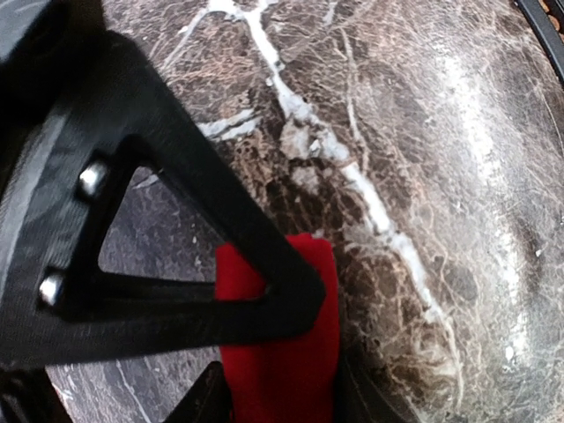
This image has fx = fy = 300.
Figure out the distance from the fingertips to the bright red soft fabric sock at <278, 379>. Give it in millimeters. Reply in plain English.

Right now, the bright red soft fabric sock at <278, 379> is 16 millimeters from the gripper tips.

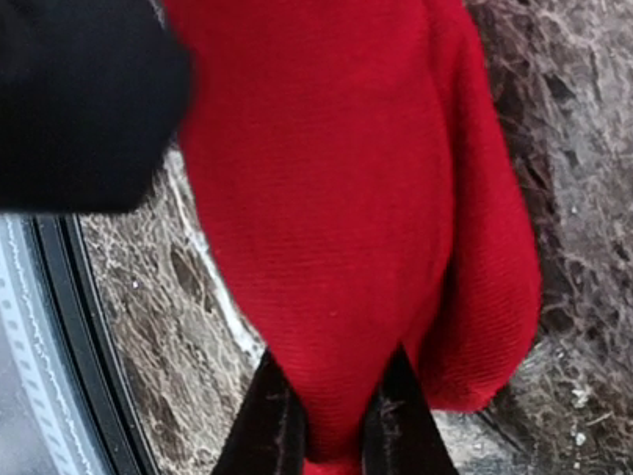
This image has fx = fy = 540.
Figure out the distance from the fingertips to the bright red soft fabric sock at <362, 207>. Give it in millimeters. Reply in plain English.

Right now, the bright red soft fabric sock at <362, 207> is 33 millimeters from the gripper tips.

